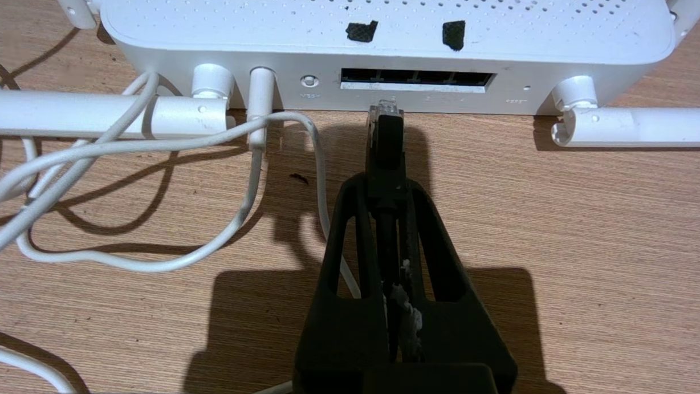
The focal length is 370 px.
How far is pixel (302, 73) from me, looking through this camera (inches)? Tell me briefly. Close to 4.9 inches.
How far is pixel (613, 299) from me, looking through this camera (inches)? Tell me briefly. Close to 5.0 inches.
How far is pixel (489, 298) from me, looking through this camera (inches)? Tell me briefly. Close to 4.9 inches.
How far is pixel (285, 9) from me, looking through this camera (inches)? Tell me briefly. Close to 4.7 inches.
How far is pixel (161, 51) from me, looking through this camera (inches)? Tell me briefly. Close to 4.5 inches.
